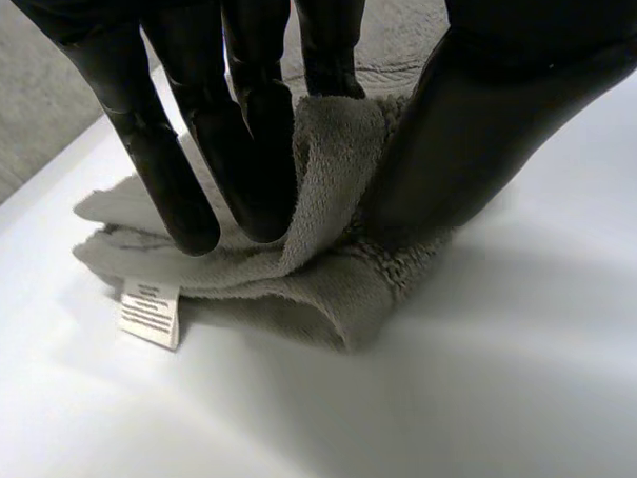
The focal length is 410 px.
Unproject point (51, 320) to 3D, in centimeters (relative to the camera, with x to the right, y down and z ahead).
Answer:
(-20.2, 6.2, 30.7)

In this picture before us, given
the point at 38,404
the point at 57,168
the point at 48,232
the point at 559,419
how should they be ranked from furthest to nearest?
the point at 57,168 → the point at 48,232 → the point at 38,404 → the point at 559,419

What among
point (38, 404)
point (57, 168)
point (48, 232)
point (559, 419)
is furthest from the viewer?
point (57, 168)

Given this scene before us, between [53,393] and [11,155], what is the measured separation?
1.451ft

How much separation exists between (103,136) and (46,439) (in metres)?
0.401

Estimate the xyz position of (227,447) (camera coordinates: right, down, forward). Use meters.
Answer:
(-0.044, 0.102, 0.199)

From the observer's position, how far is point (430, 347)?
0.656ft

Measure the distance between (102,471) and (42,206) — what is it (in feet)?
1.082

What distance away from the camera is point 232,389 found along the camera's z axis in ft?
0.721

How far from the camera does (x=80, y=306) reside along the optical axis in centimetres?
30.8

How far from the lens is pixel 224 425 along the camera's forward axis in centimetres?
20.7

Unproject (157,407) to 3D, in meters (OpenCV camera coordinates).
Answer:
(-0.089, 0.094, 0.227)

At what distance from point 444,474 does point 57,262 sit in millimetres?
347

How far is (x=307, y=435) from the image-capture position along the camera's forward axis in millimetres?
191

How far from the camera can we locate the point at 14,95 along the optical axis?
1.820 feet

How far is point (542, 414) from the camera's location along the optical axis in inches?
6.54

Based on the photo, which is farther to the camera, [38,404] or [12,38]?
[12,38]

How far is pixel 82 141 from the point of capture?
57.1 centimetres

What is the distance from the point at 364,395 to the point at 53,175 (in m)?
0.502

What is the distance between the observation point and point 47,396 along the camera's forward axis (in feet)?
0.846

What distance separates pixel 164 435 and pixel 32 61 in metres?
0.586

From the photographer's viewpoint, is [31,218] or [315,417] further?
[31,218]
